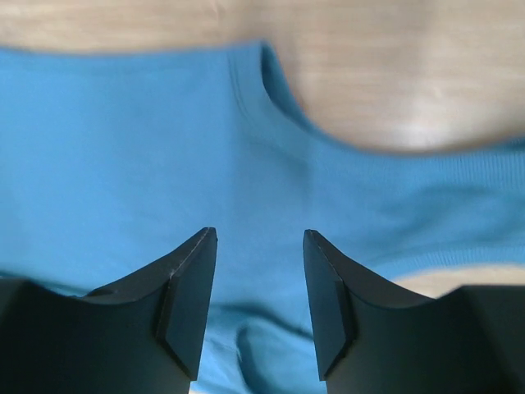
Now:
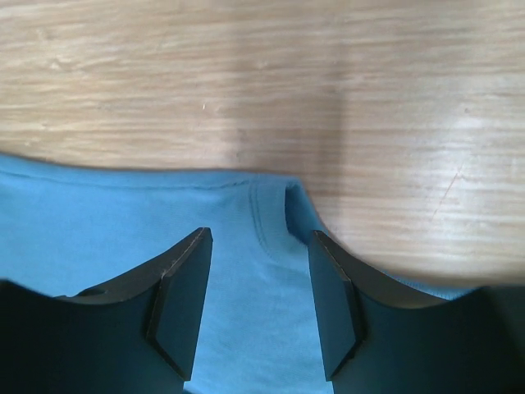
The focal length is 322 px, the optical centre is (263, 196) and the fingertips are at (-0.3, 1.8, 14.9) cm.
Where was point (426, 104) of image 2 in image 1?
out of view
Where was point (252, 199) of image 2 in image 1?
[232, 75]
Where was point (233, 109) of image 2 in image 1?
out of view
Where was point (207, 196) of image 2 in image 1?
[186, 75]
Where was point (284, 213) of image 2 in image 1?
[263, 87]
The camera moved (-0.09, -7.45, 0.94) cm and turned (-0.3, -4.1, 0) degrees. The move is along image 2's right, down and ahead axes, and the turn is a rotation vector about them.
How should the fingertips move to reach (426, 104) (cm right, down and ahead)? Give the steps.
Same point in image 1: out of view, so can't triangulate
Estimated depth ≈ 14.3 cm
Right of the camera = (x - centre x) · depth / focal length = (426 - 263) · 14.3 / 322 = 7.2 cm
Down from the camera = (y - centre y) · depth / focal length = (104 - 196) · 14.3 / 322 = -4.1 cm
From the fingertips = (right, down, depth) - fingertips = (7.2, -4.1, 14.3) - (-0.3, 1.8, 14.9) = (7.5, -5.9, -0.6) cm
Between the fingers? no
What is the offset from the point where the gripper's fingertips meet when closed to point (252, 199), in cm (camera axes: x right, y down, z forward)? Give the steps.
Same point in image 1: (232, 75)
Lens distortion: small
With the camera's turn undone = (232, 75) rotated by (0.3, 4.1, 0) degrees = (255, 74)
Parallax in y = 74 - 199 = -125 px
Pixels from centre = 74 - 196 = -122 px
Depth = (focal length · move down - pixels from centre · move ahead) / parallax = (322 · (-7.45) - (-122) · 0.94) / (-125) = (-2398.9 - (-114.68)) / (-125) = -2284.22 / (-125) = 18.3 cm
Right of the camera = (x - centre x) · depth / focal length = (252 - 263) · 18.3 / 322 = -0.6 cm
Down from the camera = (y - centre y) · depth / focal length = (199 - 196) · 18.3 / 322 = 0.2 cm
From the fingertips = (right, down, depth) - fingertips = (-0.6, 0.2, 18.3) - (-0.3, 1.8, 14.9) = (-0.3, -1.6, 3.4) cm
Between the fingers? no
